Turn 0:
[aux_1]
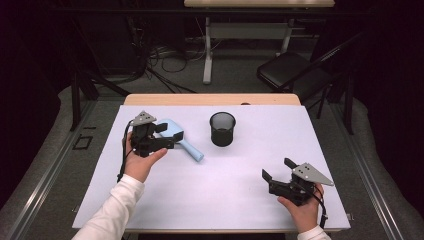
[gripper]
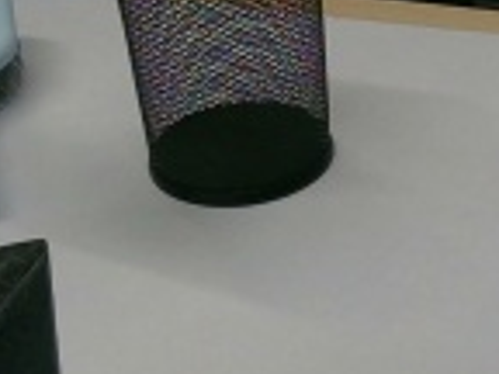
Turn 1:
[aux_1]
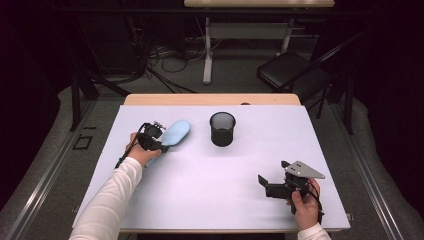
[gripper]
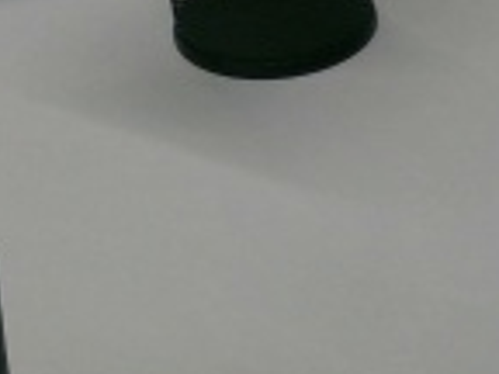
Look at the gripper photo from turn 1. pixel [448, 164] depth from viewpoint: 24 centimeters
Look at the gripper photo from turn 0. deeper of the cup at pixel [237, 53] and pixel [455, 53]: Pixel [455, 53]
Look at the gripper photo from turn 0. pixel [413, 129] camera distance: 35 centimeters
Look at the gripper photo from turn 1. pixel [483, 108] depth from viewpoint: 26 centimeters
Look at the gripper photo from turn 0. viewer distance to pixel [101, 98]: 42 centimeters
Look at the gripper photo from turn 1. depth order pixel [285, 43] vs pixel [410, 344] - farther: Pixel [285, 43]
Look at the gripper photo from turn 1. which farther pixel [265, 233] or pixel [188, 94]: Pixel [188, 94]
